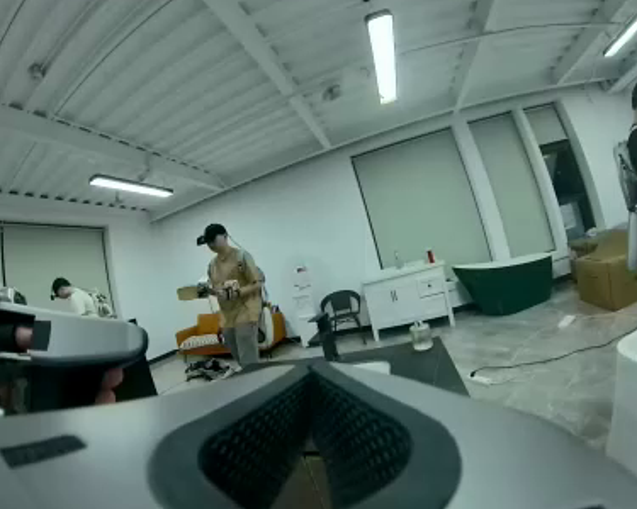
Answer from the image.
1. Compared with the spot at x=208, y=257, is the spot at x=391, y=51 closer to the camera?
Yep
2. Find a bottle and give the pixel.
x=422, y=335
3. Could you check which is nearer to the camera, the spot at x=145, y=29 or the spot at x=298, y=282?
spot at x=145, y=29
